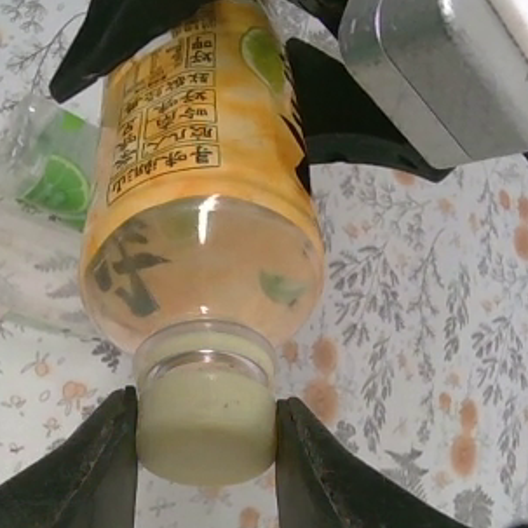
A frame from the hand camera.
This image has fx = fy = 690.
- Planning a pinch grasp on the bottle at [203, 258]: how wide is it?
(a) 3.4 cm
(b) 5.8 cm
(c) 2.0 cm
(d) 9.9 cm
- (b) 5.8 cm
